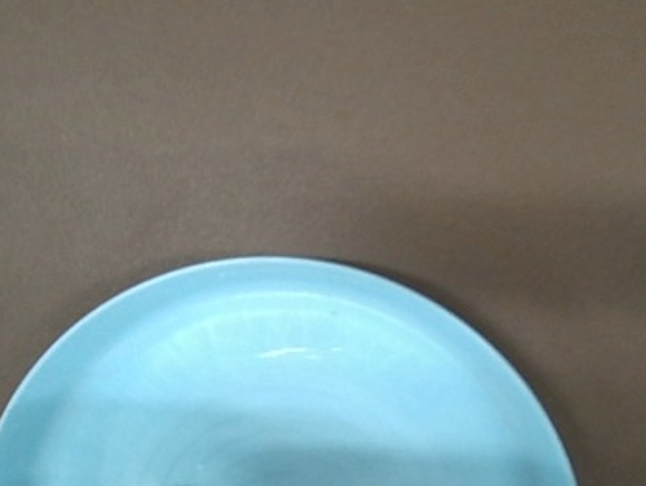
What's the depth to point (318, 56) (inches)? 9.2
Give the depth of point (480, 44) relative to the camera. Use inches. 8.9
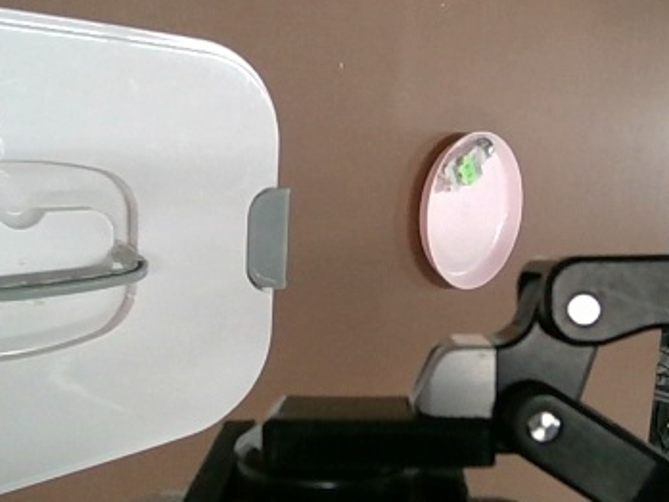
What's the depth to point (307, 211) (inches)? 27.5
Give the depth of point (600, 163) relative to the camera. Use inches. 42.7
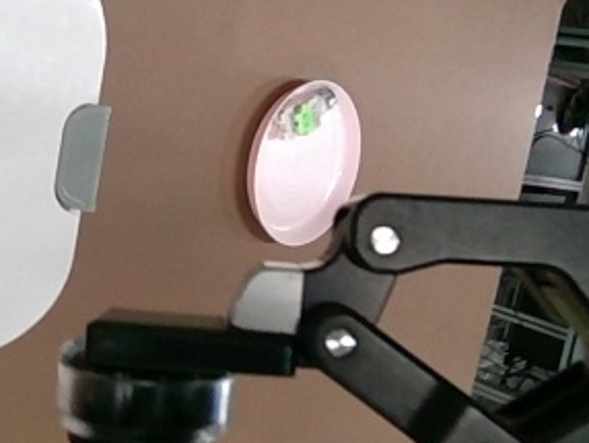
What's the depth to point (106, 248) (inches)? 27.5
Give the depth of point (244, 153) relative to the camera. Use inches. 32.0
